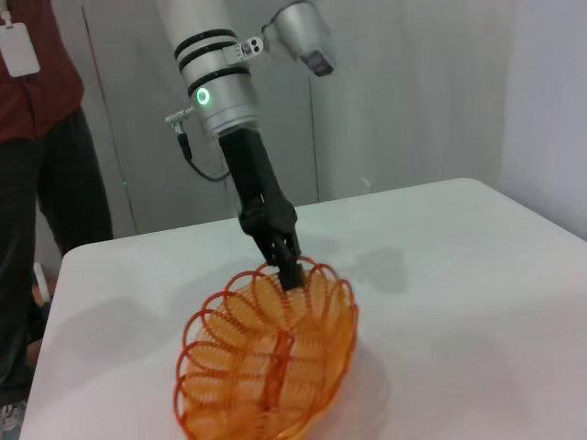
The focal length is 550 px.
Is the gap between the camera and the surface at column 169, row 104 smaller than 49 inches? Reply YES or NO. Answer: NO
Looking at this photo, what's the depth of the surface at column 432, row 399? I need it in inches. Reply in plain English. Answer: The z-distance from the camera to the surface at column 432, row 399 is 17.7 inches.
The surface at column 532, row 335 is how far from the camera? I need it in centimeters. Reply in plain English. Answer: Along the camera's viewing axis, the surface at column 532, row 335 is 51.6 centimeters out.
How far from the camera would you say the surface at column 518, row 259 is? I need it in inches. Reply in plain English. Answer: The distance from the camera to the surface at column 518, row 259 is 25.3 inches.
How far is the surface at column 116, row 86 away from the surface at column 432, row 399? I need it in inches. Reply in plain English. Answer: The distance of the surface at column 116, row 86 from the surface at column 432, row 399 is about 62.3 inches.
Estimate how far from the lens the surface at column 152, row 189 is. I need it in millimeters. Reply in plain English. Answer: In camera coordinates, the surface at column 152, row 189 has a depth of 1935 millimeters.
